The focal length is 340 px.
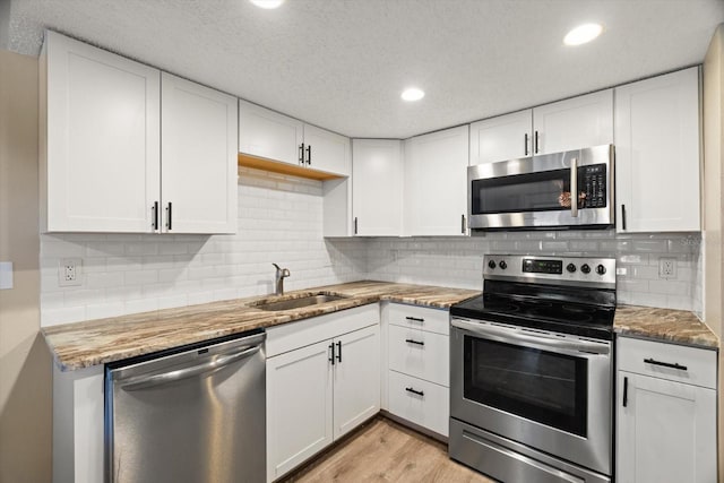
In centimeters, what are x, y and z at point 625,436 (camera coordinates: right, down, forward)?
(126, 93, 161)

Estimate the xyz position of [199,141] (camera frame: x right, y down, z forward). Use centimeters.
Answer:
(-93, -57, 193)

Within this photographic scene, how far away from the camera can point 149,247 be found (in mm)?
2014

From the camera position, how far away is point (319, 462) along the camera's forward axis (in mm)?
2115

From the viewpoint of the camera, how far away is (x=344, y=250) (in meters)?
3.35

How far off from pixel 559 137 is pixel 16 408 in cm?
331

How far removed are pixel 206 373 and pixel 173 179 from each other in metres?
1.03

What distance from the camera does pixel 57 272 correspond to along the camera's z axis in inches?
66.4

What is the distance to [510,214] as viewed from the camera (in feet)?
7.56

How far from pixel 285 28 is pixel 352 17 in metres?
0.30

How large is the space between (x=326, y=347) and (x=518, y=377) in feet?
3.75

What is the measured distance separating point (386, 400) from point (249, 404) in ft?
3.96

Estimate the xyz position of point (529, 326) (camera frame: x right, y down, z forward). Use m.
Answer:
(0.92, 0.47, 1.85)

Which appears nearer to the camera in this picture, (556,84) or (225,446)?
(225,446)

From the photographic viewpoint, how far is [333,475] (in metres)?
1.99

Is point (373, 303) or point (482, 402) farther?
point (373, 303)

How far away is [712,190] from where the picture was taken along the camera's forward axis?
5.12 feet

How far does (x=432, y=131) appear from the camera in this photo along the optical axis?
110 inches

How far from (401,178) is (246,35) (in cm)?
179

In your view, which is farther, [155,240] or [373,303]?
[373,303]

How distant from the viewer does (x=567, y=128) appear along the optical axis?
6.98ft
